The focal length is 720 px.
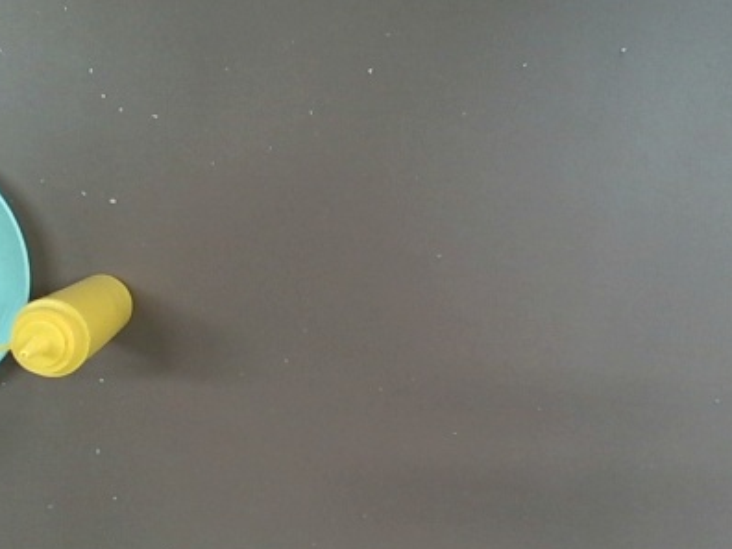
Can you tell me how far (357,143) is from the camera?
549 millimetres

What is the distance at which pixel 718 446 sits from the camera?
0.609 metres

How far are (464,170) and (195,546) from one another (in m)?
0.374

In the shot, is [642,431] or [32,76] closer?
[32,76]

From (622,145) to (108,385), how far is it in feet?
1.435

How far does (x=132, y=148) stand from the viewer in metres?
0.532

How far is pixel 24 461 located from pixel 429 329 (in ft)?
1.137

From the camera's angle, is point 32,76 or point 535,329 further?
point 535,329

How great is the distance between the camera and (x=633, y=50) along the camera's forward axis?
0.564 metres

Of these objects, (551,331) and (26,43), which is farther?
(551,331)

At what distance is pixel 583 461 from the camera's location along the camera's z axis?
598mm

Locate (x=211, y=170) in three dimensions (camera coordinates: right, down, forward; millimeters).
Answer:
(-117, -78, 539)

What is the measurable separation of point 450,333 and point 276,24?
0.267m

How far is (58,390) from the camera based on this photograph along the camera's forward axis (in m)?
0.545

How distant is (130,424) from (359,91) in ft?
1.032

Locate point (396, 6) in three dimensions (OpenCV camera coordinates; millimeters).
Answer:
(20, -193, 542)

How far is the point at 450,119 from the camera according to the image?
555mm

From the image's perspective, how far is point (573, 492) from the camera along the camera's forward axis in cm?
60.1

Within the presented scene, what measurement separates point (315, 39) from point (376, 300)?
19.8 centimetres

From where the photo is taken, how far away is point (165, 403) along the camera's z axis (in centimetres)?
55.5

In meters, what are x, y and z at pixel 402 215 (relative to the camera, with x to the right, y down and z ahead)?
(0.026, -0.044, 0.559)
